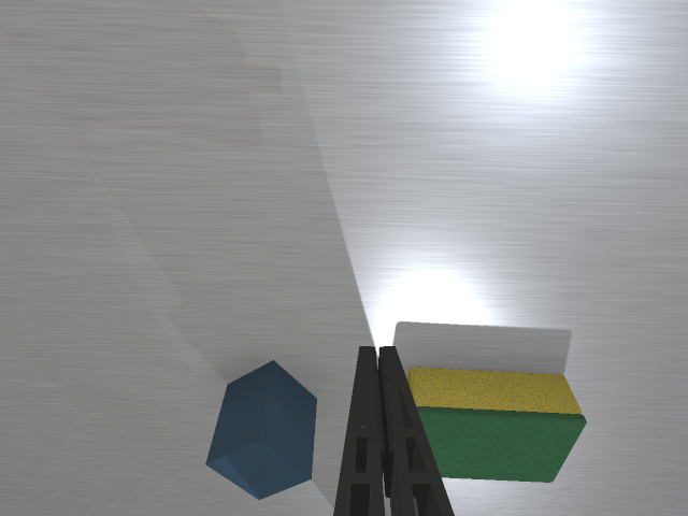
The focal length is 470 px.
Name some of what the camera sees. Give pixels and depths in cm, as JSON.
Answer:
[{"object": "block", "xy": [264, 432], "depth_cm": 28.5}, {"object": "sponge", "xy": [497, 423], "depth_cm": 30.4}]

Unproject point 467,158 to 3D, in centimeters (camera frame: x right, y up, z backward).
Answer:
(6.4, 5.2, -24.4)

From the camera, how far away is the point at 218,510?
0.446 m

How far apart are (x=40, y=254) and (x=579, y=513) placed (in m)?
0.499

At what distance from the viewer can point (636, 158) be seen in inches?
9.58

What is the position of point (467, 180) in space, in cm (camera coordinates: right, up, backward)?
(6.6, 4.2, -25.1)

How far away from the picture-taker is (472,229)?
26.8cm

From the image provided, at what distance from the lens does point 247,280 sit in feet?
0.953

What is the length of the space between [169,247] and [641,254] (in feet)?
0.914

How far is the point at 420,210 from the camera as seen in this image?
262 millimetres

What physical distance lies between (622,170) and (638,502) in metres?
0.350

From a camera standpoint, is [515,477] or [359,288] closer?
[359,288]

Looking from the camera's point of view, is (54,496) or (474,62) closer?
(474,62)

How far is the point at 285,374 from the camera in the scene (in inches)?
13.13

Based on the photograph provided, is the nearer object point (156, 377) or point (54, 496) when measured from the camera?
point (156, 377)

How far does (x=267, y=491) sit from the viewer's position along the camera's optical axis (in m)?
0.310

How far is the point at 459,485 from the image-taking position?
16.47 inches

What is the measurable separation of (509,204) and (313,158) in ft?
0.362
